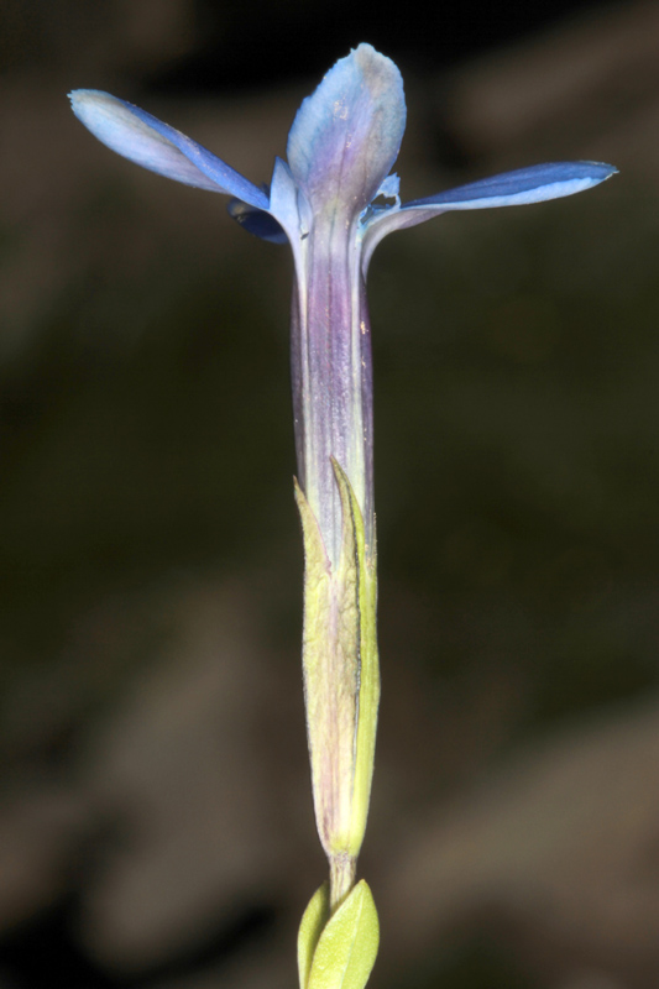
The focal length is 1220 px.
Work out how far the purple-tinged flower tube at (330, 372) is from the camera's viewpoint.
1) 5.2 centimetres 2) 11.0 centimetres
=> 1)
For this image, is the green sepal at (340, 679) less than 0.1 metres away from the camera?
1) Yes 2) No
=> 1)
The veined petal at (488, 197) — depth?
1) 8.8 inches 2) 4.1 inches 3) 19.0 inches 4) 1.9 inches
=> 4)
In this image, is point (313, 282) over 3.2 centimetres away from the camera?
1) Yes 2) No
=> 1)
